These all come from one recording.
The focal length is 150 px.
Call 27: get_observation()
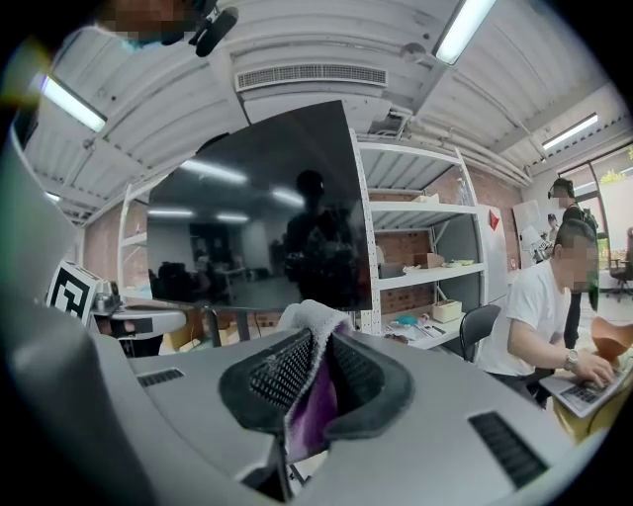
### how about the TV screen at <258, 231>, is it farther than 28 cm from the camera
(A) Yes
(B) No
A

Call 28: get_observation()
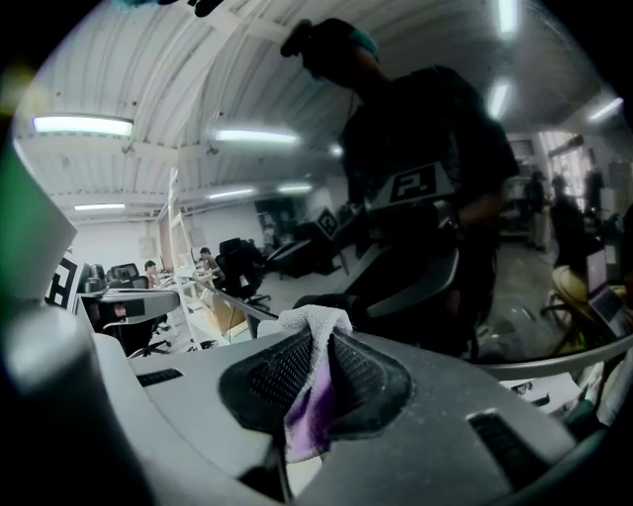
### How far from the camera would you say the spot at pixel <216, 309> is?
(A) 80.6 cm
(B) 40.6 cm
A

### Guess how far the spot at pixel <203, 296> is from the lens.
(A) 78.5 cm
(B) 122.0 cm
A

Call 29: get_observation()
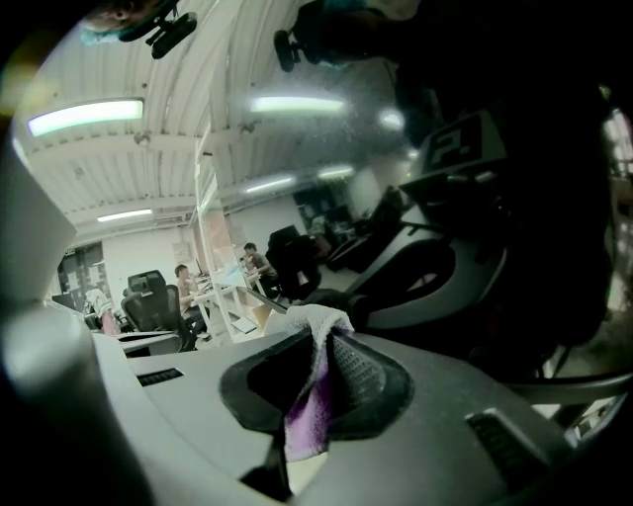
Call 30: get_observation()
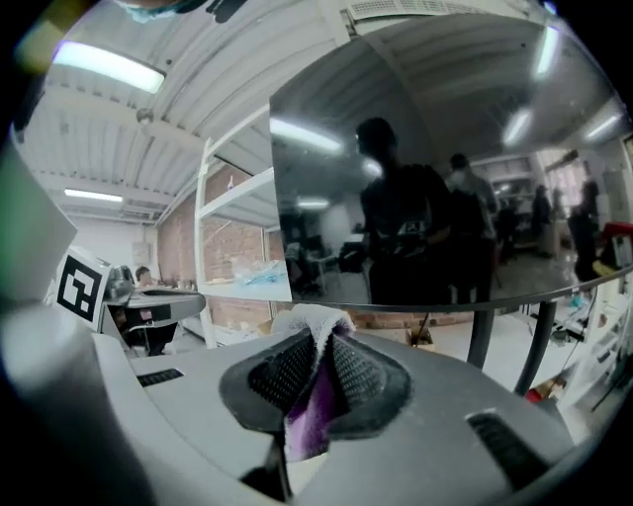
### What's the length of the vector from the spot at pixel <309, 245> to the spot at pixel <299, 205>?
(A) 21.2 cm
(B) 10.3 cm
B

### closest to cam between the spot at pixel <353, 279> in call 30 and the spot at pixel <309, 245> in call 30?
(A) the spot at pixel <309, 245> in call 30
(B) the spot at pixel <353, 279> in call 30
B

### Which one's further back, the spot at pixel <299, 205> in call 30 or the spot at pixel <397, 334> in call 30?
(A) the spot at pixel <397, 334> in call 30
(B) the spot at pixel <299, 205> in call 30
A

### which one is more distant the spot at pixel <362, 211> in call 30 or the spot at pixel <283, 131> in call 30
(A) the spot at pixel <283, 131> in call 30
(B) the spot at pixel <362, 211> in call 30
A

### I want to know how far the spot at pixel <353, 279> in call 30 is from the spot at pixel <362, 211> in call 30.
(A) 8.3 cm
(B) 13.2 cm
B

